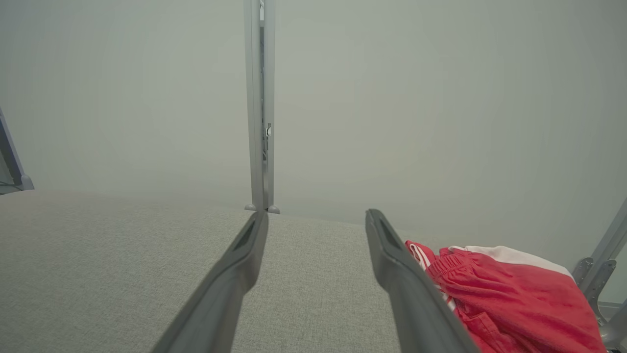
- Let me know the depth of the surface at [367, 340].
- 0.235 metres
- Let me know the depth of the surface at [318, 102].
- 0.656 metres
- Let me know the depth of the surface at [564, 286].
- 0.279 metres
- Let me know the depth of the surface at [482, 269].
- 0.283 metres
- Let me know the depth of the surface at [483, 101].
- 0.584 metres
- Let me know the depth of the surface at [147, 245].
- 0.338 metres
